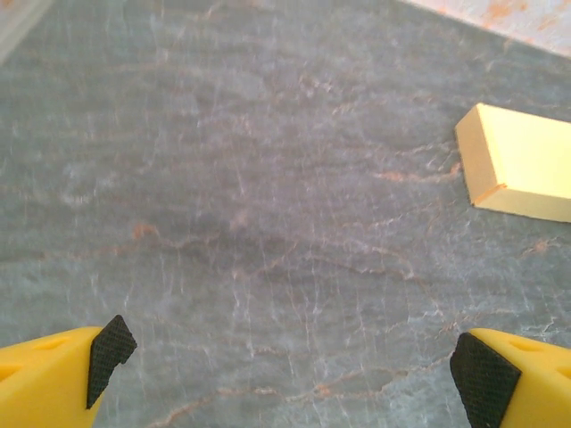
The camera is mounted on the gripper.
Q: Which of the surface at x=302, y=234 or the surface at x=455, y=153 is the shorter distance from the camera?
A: The surface at x=302, y=234.
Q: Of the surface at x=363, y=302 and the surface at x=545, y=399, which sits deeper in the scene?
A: The surface at x=363, y=302.
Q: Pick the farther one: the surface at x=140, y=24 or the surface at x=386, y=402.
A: The surface at x=140, y=24.
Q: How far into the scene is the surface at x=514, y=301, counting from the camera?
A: Roughly 31.8 cm.
